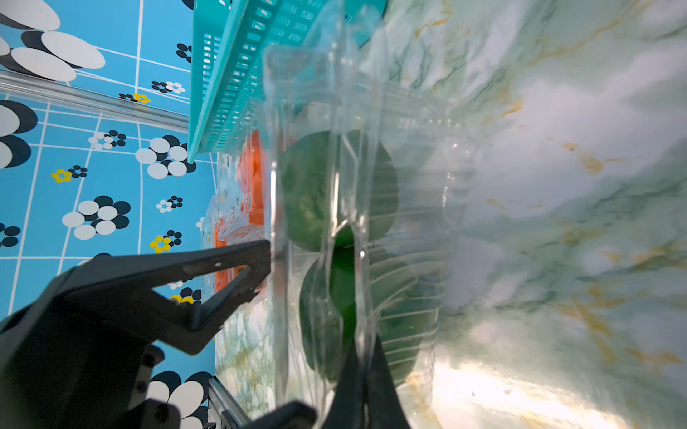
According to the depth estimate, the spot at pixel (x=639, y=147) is 9.1cm from the camera.
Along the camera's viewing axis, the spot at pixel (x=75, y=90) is 59.0cm out.
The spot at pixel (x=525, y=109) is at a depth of 12.0cm.
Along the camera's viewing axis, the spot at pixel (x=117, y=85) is 61.3cm out.
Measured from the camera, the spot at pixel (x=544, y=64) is 11.5cm away.
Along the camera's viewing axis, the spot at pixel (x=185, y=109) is 73.3cm out.
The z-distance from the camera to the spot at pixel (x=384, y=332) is 11.7cm.
